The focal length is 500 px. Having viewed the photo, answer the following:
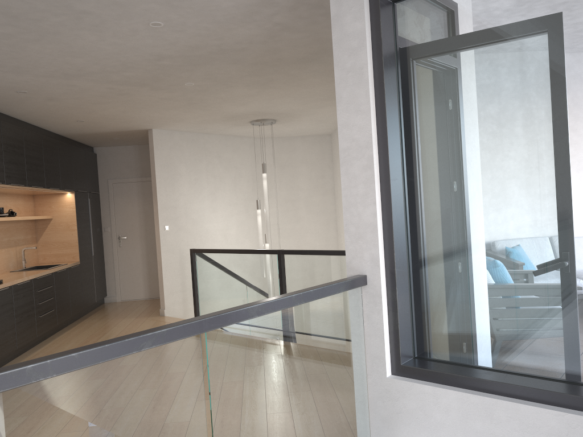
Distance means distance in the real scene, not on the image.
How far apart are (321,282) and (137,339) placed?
3709 mm

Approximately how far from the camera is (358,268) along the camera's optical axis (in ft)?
8.33

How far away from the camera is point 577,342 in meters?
2.06

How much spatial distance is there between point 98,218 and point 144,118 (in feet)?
9.60

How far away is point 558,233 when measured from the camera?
6.84 feet

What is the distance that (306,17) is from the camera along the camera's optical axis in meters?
3.33

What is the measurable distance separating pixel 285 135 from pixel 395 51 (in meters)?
6.25

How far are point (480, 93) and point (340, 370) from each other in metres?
1.42

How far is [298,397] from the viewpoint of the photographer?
2.12 meters

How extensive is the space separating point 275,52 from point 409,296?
239 cm

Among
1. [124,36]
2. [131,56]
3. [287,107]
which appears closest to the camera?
[124,36]

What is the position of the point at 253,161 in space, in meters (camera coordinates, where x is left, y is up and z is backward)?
(0.66, 0.99, -8.72)

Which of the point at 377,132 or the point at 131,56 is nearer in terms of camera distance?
the point at 377,132

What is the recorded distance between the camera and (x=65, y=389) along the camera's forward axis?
4.56ft

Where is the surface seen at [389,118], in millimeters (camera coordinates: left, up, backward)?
(-478, 486, -2456)

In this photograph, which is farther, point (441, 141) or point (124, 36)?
point (124, 36)

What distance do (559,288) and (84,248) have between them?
7147 mm

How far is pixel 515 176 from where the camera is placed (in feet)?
7.16

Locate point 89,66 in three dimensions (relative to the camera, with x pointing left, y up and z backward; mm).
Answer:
(1631, 1230, -4079)

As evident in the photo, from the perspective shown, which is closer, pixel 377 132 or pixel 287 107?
pixel 377 132

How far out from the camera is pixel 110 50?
147 inches

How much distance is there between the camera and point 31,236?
7.32 m

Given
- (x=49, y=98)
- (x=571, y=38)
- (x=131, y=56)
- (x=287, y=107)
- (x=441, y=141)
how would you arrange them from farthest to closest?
(x=287, y=107) → (x=49, y=98) → (x=131, y=56) → (x=441, y=141) → (x=571, y=38)
